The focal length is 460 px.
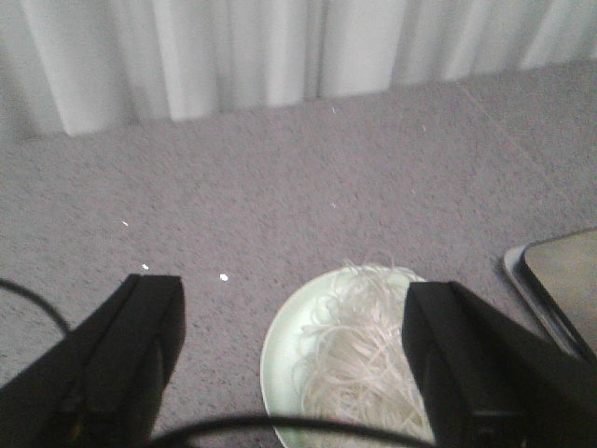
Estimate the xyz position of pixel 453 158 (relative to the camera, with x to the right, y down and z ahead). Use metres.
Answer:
(0.186, -0.054, 0.552)

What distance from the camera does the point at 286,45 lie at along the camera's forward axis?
55.4cm

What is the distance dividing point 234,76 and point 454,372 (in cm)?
57.2

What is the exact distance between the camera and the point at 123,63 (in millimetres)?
561

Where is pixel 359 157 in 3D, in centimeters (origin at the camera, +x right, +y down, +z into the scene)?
(7.3, -5.5, 55.0)

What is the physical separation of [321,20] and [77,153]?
33.7 cm

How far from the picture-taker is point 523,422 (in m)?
0.074

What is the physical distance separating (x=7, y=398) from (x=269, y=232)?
0.400m

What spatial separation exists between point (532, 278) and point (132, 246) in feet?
1.211

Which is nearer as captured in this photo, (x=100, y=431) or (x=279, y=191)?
(x=100, y=431)

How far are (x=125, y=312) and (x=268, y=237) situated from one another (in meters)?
0.372

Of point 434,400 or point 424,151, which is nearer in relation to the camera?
point 434,400

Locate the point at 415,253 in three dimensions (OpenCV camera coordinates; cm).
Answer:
(11.5, 4.9, 45.3)

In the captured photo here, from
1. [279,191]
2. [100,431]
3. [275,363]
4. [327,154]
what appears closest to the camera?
[100,431]

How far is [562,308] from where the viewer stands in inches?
14.75

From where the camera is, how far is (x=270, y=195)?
504 millimetres

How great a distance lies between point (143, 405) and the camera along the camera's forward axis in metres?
0.080

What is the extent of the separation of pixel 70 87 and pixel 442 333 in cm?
55.3

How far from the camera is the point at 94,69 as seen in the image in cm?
53.6

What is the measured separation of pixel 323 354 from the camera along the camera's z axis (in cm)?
34.0

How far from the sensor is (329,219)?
1.579 ft

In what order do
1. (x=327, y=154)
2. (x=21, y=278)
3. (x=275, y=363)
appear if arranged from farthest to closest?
(x=327, y=154), (x=21, y=278), (x=275, y=363)

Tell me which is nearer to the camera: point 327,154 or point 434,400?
point 434,400
